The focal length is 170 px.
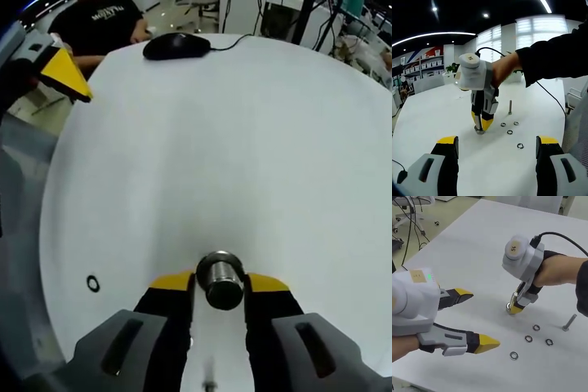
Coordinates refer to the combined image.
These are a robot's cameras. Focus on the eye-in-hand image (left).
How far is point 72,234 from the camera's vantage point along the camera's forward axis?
0.515 feet

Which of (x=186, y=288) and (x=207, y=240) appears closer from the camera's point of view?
(x=186, y=288)

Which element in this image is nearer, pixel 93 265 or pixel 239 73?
pixel 93 265

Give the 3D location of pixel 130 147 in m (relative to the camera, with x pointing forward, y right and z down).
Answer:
(0.172, -0.070, -0.052)

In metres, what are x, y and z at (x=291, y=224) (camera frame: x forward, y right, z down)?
(0.136, 0.084, 0.026)

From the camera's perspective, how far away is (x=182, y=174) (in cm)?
15.7

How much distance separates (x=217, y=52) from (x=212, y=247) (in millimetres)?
277

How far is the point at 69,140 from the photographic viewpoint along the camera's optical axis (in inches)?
7.52

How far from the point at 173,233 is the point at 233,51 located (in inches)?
11.06

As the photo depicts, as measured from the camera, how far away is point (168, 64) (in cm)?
20.4

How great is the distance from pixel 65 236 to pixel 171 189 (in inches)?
5.61

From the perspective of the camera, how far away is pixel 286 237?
0.438 ft

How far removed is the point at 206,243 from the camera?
140 mm

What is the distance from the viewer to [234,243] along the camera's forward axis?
138 mm

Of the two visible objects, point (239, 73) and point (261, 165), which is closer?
point (261, 165)

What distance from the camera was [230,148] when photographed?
0.520 feet

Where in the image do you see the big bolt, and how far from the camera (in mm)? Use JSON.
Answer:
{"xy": [223, 280], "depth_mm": 74}

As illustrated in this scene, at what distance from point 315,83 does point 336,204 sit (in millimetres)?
187
